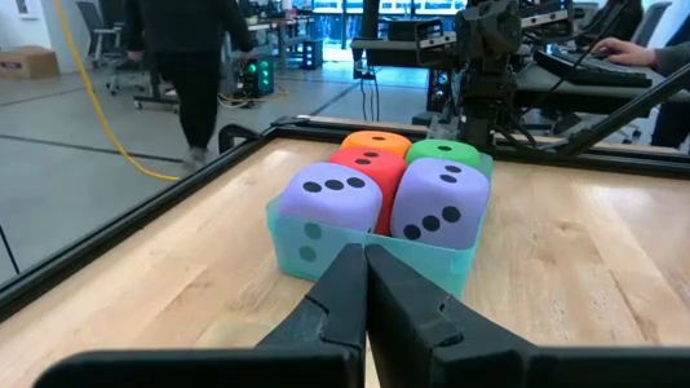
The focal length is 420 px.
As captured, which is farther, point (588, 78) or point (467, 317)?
point (588, 78)

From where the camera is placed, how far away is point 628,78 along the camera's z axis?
957 mm

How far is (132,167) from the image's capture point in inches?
112.54

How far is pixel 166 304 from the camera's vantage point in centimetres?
35.0

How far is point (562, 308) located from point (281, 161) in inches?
17.95

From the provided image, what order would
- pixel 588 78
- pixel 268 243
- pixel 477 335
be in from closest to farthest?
pixel 477 335 < pixel 268 243 < pixel 588 78

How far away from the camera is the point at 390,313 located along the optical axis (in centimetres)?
7.8

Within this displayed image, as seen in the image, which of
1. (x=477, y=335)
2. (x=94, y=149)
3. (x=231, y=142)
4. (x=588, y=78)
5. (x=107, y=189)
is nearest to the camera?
(x=477, y=335)

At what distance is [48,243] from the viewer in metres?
1.92

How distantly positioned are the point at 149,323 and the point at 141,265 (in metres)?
0.09

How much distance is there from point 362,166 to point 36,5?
6420 mm

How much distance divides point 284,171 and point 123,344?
37.4cm

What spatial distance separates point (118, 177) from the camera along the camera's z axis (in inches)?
106.37

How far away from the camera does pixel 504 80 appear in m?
0.66

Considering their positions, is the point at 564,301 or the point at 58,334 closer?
the point at 58,334

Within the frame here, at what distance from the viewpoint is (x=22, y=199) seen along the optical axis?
2348 mm

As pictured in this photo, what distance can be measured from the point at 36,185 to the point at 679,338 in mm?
3117

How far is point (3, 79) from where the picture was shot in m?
5.17

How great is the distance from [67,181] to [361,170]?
9.325 ft

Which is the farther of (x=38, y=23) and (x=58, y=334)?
(x=38, y=23)

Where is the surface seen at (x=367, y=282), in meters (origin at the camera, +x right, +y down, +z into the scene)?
(0.004, 0.018, 0.087)

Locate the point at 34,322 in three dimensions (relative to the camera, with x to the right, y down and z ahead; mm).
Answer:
(-248, 103, 320)

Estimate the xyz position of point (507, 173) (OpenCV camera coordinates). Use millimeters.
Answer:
(248, -31, 655)
